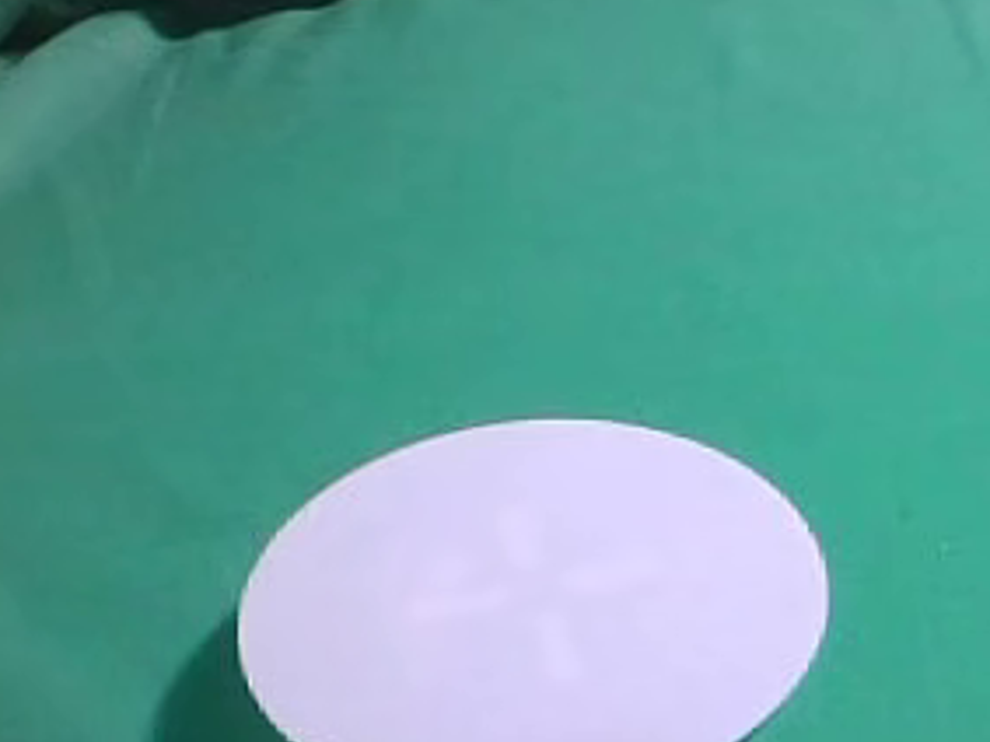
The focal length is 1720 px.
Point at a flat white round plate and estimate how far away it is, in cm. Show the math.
Pixel: (529, 610)
Edges: (239, 616), (827, 616)
Size in pixels = 827 - 239 = 588 px
Physical size: about 11.8 cm
Distance from the camera = focal length * physical size / size in pixels = 1720 * 11.8 / 588 = 34.5 cm
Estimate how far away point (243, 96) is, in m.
0.601
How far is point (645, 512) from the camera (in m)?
0.367
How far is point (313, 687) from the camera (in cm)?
33.1
